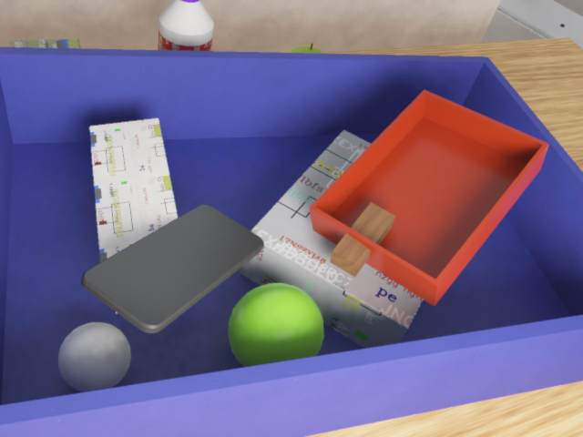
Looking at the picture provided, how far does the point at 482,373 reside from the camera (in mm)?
504

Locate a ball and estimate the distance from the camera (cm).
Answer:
(94, 357), 45.6 cm

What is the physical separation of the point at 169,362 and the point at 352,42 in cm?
89.6

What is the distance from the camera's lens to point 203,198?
26.23 inches

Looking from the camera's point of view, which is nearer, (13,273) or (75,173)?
(13,273)

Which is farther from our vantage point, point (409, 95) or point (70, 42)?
point (409, 95)

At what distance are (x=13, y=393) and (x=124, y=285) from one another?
5.58 inches

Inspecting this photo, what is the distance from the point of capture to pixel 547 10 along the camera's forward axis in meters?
1.609

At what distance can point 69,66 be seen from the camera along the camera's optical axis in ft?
2.013

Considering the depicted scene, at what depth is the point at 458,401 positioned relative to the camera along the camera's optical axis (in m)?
0.542

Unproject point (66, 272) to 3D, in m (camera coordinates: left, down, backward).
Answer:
(0.217, 0.052, -0.565)

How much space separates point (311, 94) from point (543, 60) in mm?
561

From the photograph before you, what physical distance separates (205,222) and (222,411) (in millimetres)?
177

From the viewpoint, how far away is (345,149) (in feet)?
2.220

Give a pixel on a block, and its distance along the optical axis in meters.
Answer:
(368, 228), 0.541 meters

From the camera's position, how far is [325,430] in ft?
1.659

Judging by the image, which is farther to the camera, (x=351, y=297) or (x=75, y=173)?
(x=75, y=173)

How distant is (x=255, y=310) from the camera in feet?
1.595

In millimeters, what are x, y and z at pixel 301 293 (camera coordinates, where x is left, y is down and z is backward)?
(-9, 65, -508)

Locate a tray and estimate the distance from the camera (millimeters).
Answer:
(431, 191), 587 millimeters

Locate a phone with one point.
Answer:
(172,268)
